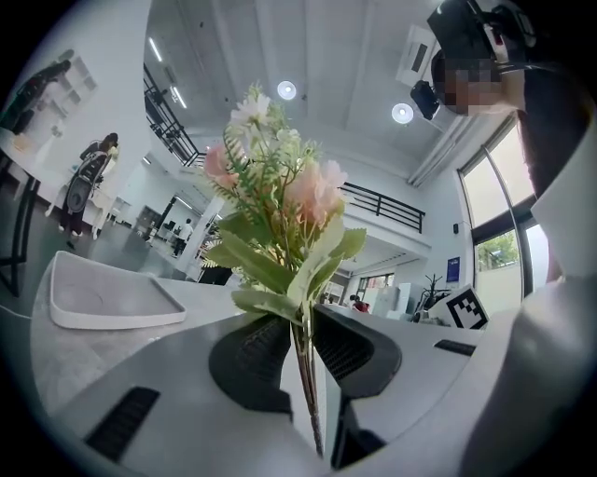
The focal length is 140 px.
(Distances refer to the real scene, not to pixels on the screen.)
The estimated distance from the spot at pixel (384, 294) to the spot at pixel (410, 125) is 14.8 feet.
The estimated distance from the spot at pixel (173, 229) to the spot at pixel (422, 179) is 31.8 feet.
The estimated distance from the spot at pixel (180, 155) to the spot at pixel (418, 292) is 24.2 feet.
